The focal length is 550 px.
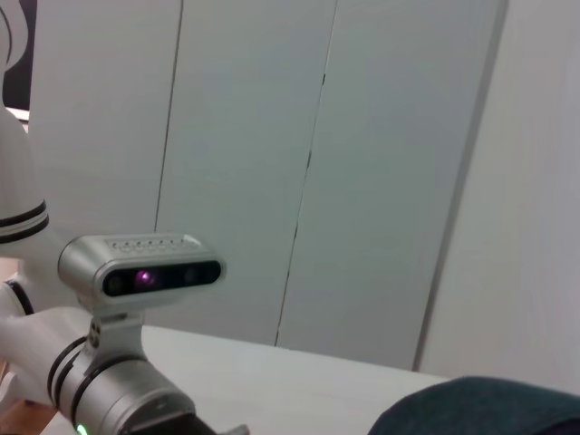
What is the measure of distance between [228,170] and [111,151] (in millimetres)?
268

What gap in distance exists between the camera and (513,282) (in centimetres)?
87.1

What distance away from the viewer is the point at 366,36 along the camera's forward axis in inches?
42.82

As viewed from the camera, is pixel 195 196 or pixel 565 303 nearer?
pixel 565 303

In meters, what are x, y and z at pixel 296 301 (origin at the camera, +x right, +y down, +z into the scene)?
(0.001, 0.194, 1.295)

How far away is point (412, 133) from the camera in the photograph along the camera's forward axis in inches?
44.71

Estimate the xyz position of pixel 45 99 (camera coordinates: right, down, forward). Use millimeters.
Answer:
(-554, -266, 1225)

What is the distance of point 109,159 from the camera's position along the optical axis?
4.085 feet

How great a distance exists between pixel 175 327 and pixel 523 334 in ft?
2.767

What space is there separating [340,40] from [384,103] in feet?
0.506

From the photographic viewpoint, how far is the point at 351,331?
4.262 feet

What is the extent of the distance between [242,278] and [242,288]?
2.6 cm

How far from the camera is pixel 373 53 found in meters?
1.095

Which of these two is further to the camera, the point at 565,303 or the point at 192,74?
the point at 192,74

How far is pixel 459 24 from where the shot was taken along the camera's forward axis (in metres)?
1.071

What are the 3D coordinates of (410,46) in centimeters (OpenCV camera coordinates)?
(22.4, -34.1, 108.8)

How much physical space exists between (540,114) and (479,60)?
0.269m

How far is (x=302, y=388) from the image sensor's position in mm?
584

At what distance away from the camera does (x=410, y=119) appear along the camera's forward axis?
1.128 meters

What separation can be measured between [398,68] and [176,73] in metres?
0.454

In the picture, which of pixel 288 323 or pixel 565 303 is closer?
pixel 565 303
